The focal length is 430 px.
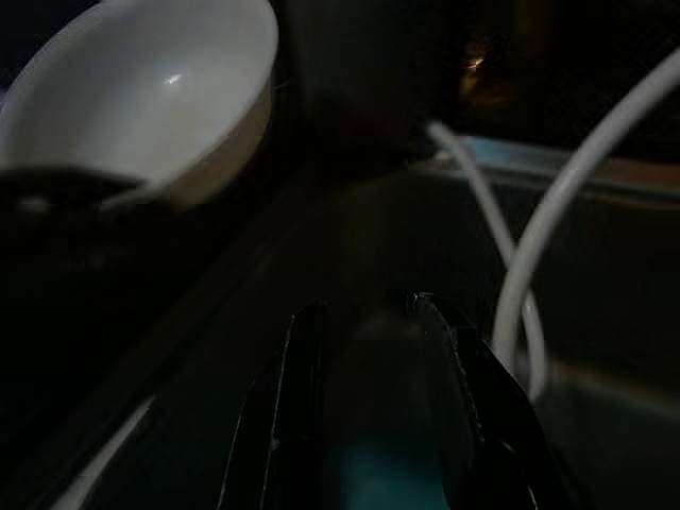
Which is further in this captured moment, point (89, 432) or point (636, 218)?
point (636, 218)

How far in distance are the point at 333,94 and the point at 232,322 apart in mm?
173

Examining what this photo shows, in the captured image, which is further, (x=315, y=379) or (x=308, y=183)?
(x=308, y=183)

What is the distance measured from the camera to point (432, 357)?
91 mm

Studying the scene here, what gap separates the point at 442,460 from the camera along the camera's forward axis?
8.0 centimetres

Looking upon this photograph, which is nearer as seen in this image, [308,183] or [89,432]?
[89,432]

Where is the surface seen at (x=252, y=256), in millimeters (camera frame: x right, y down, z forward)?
(-59, 4, 289)

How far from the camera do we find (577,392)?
1.143 feet

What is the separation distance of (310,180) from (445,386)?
10.58 inches

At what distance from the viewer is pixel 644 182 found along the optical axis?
0.286 meters

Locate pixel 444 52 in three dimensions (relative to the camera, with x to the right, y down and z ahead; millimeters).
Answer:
(74, -140, 303)

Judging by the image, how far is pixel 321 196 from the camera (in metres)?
0.338

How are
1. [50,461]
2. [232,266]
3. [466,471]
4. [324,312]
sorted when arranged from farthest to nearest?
[232,266]
[50,461]
[324,312]
[466,471]

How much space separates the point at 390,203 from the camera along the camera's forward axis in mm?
340

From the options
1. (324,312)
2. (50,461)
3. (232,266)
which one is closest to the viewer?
(324,312)

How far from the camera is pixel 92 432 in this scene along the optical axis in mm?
212

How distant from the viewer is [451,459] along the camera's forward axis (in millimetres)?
75

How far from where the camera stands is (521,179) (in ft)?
1.020

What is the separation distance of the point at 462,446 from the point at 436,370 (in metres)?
0.019

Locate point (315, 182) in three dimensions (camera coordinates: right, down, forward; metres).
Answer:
(-0.020, -0.053, 0.336)

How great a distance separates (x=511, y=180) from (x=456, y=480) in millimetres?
278

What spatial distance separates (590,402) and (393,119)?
0.274m

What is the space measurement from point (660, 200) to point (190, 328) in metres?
0.310
